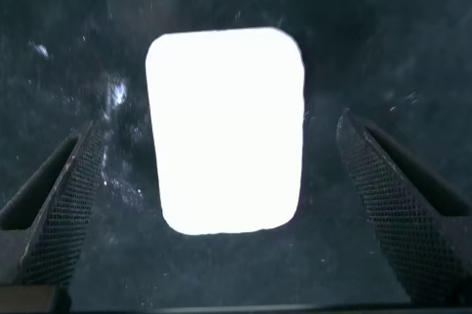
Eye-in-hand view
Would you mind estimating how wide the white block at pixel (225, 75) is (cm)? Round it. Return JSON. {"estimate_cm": 6}
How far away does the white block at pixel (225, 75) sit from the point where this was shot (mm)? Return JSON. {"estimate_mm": 115}
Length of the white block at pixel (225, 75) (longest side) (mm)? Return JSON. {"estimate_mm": 84}
